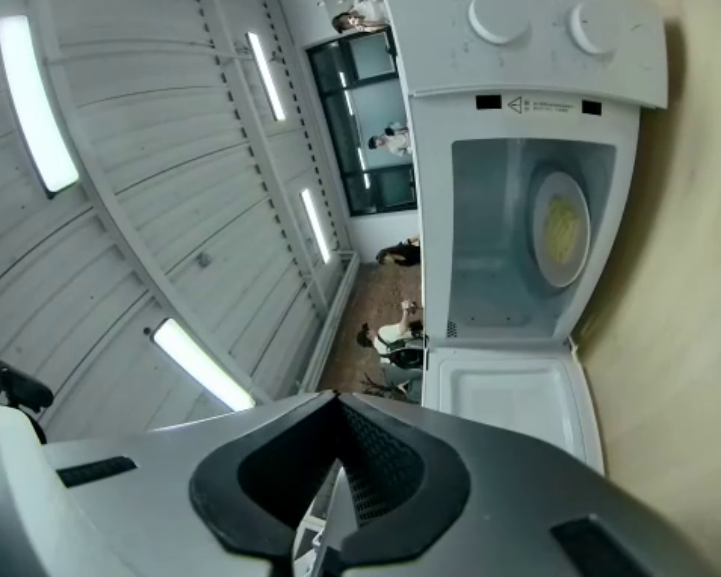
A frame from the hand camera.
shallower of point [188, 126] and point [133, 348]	point [133, 348]
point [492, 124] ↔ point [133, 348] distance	2037 mm
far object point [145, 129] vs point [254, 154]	point [254, 154]
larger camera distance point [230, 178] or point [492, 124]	point [230, 178]
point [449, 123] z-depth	160 mm
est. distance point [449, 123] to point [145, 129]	2221 mm
